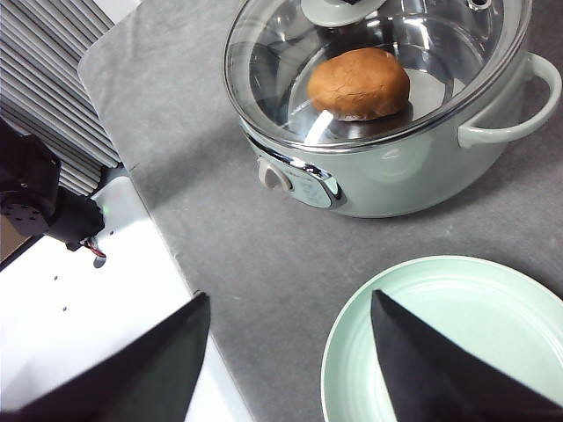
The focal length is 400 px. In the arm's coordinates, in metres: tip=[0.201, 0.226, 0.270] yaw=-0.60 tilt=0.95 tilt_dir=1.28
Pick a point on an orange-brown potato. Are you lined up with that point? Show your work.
Orange-brown potato: pixel (360, 83)
Going straight down, the gripper lands at: (406, 388)
Gap right in the image ≈ 0.007 m (measured in the arm's xy plane; from this camera angle, the point appears left of the landing spot)
Gap up in the image ≈ 0.229 m
Image right, in the arm's axes = (cos(yaw), sin(yaw)) = (cos(-0.60), sin(-0.60)) = (0.825, -0.565)
Image up, in the arm's axes = (-sin(yaw), cos(yaw)) = (0.565, 0.825)
Move = gap right · image right + gap up · image up = 0.007 · (0.825, -0.565) + 0.229 · (0.565, 0.825) = (0.135, 0.185) m
Goal = tip + move = (0.201, 0.226) + (0.135, 0.185) = (0.336, 0.411) m
Length of the move = √(0.135² + 0.185²) = 0.229 m
Lined up (within 0.02 m)? 0.229 ≥ 0.02, so no
